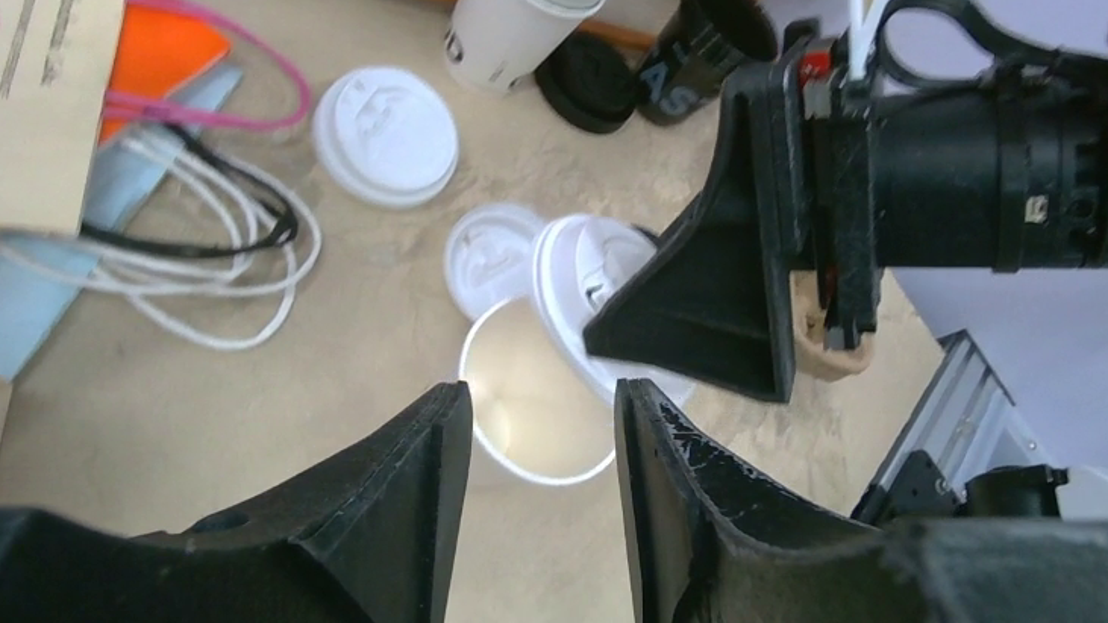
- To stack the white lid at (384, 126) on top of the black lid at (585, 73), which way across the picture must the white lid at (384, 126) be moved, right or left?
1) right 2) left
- 1)
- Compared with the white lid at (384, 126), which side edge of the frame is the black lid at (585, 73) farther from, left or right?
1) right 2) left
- 2)
